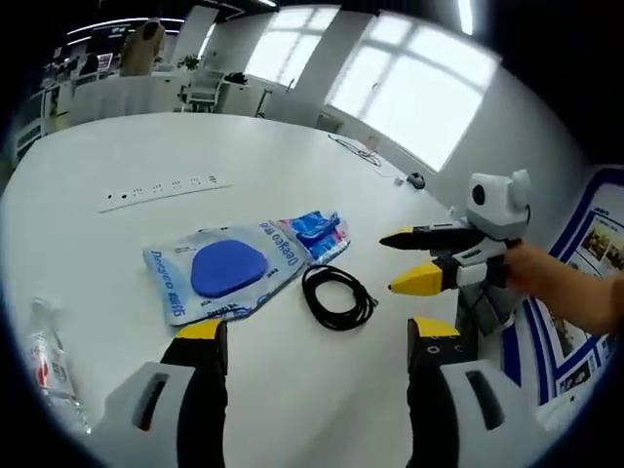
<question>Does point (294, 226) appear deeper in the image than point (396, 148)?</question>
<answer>no</answer>
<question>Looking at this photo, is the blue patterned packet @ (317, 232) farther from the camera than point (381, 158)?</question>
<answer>no</answer>
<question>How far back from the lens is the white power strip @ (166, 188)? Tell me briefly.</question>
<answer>Relative to the camera, the white power strip @ (166, 188) sits at a depth of 304 mm.</answer>
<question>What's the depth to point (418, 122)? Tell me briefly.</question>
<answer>The range from the camera to point (418, 122) is 1812 mm.</answer>
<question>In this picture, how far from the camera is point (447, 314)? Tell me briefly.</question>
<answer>The distance from the camera to point (447, 314) is 398 mm.</answer>
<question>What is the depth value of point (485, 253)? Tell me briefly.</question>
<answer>Point (485, 253) lies at roughly 151 mm from the camera.</answer>
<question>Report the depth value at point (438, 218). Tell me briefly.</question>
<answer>From the lens, point (438, 218) is about 1026 mm away.</answer>
